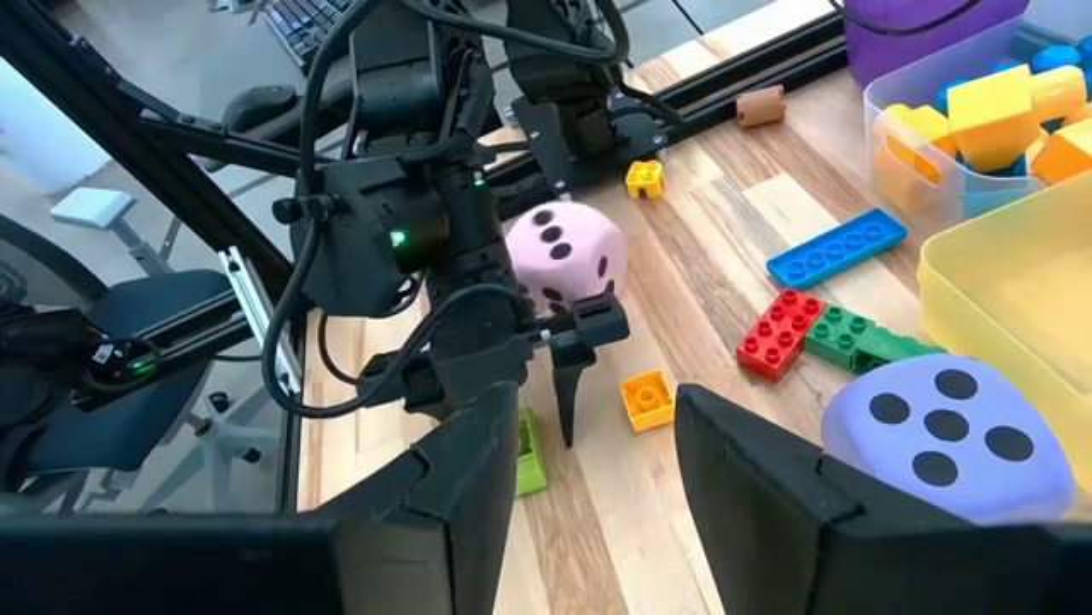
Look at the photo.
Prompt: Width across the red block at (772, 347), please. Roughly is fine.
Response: About 34mm, judging by the image.

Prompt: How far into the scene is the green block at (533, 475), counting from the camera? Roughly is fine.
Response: 382mm, roughly.

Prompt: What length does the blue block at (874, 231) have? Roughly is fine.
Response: 99mm, roughly.

